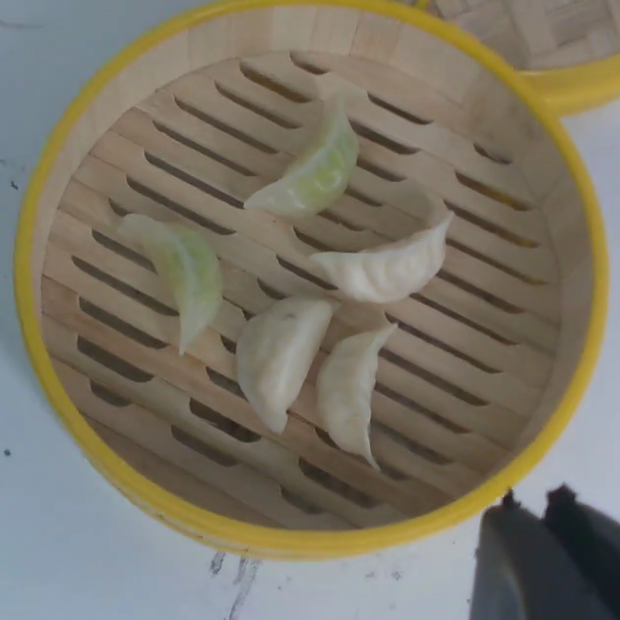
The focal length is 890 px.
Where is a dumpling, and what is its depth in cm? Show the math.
Location: (280, 338)
Edges: (252, 406), (298, 297)
Span in pixels = √((298 - 252)² + (406 - 297)²) = 118 px
Real span ≈ 4.6 cm
Distance from the camera = focal length × real span / span in pixels = 890 × 4.6 / 118 = 34.7 cm
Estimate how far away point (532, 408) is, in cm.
34.4
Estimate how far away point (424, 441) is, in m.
0.348
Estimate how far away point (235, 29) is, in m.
0.363
